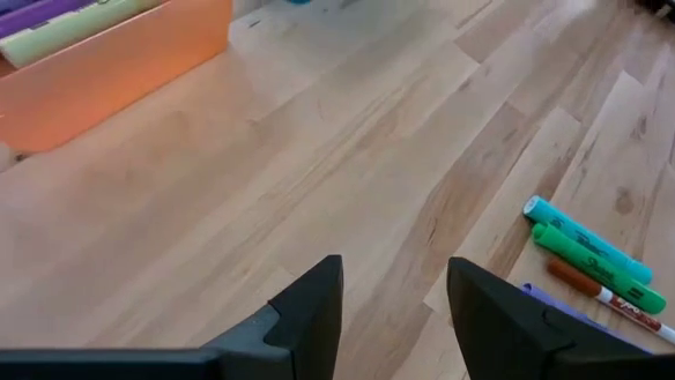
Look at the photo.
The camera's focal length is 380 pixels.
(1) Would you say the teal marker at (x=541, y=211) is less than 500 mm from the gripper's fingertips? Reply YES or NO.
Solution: YES
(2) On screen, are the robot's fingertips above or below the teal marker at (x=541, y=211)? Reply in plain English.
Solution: In the image, the robot's fingertips are below the teal marker at (x=541, y=211).
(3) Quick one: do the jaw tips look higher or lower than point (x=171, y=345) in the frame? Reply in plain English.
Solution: The jaw tips are higher in the frame.
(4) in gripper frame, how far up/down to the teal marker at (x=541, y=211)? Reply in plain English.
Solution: Move 51 mm down.
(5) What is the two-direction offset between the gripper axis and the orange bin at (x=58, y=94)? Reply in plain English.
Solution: Move the gripper 185 mm left and 46 mm up.
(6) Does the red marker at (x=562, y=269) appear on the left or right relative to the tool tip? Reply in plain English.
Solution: Right, no doubt.
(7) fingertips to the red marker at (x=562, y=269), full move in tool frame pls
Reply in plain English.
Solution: Measured from the fingertips in the gripper's own frame, the red marker at (x=562, y=269) lies 146 mm right, 91 mm down and 170 mm forward.
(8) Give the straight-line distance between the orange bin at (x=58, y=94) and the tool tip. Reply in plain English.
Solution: I'd put it at 226 mm.
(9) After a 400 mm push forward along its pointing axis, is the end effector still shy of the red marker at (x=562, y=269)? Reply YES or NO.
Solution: NO
